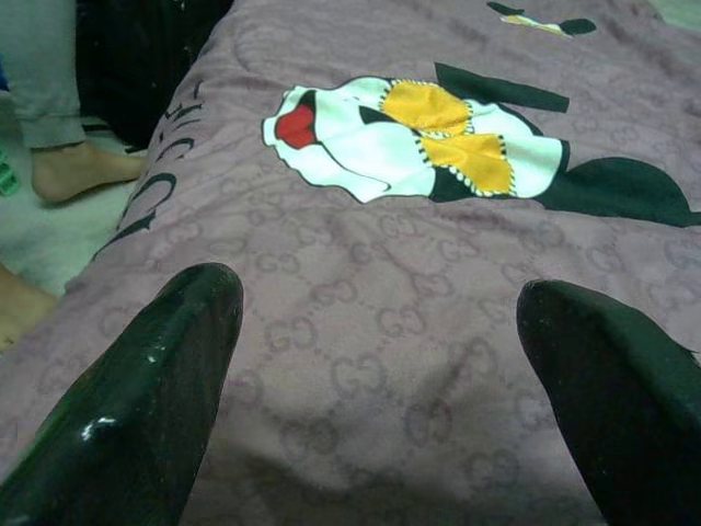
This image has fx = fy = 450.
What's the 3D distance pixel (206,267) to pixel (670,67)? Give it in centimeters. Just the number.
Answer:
54.4
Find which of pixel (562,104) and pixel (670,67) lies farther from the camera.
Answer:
pixel (670,67)
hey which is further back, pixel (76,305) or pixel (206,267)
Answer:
pixel (76,305)
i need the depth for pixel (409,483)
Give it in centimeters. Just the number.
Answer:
12.9
